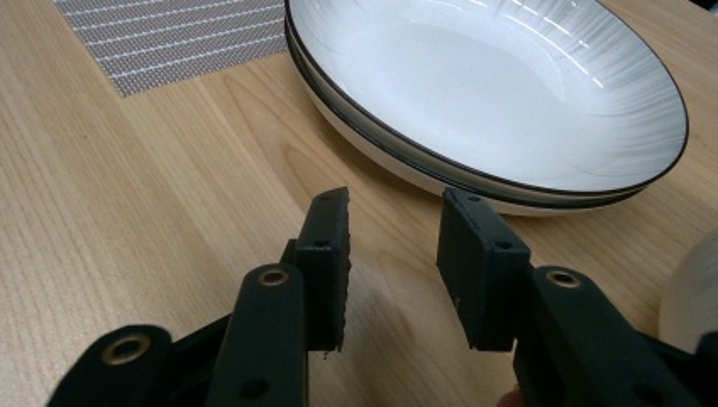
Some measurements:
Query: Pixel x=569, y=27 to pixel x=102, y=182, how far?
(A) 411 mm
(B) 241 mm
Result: B
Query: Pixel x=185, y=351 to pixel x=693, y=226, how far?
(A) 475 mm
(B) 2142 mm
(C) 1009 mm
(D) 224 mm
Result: D
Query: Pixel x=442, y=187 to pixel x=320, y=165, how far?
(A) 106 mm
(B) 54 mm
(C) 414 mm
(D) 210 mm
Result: B
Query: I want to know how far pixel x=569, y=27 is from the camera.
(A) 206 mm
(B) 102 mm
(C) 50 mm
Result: A
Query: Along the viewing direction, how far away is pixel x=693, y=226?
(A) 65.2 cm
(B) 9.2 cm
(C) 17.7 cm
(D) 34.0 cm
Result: C
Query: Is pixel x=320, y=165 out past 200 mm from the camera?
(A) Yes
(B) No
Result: B
